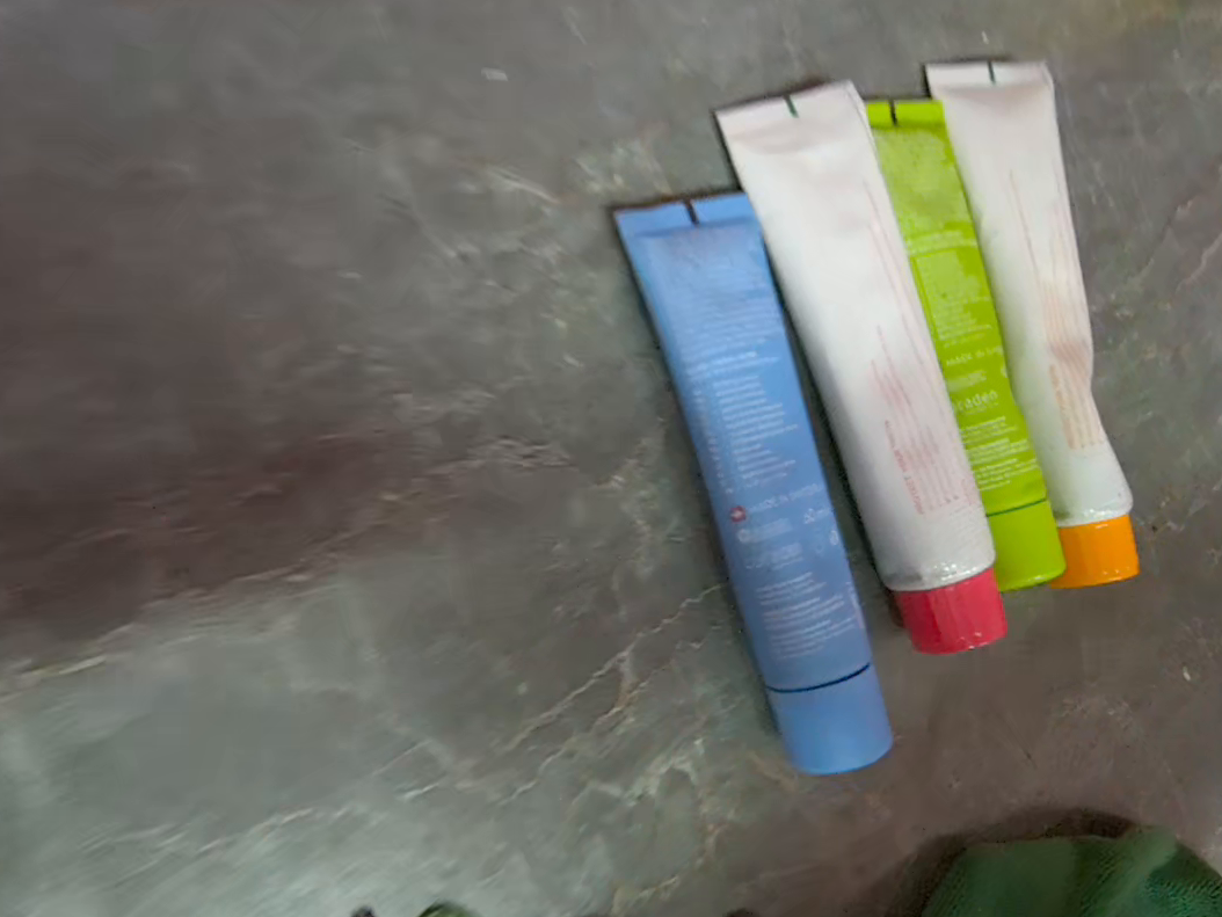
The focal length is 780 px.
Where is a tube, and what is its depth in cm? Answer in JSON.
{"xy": [695, 244], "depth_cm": 21.4}
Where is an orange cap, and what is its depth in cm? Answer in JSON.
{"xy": [1097, 548], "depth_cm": 25.2}
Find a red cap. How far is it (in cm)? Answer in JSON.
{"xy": [950, 616], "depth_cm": 22.6}
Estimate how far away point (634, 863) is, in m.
0.207
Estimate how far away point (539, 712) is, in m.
0.199
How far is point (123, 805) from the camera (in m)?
0.160
